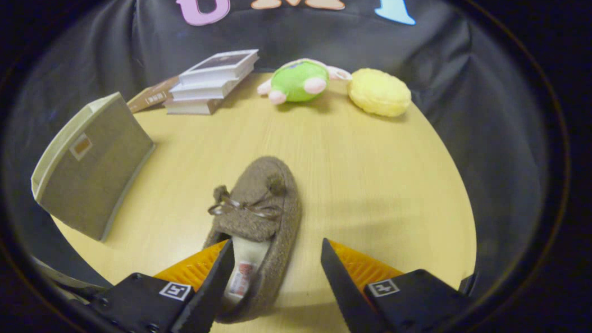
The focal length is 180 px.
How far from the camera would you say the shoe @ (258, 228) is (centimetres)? 15.8
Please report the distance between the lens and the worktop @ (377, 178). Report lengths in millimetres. 285
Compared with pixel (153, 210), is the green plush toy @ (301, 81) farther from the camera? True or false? true
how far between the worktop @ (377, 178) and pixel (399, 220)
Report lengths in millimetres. 87
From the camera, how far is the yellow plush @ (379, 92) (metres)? 0.362
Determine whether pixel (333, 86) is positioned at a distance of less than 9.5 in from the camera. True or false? false
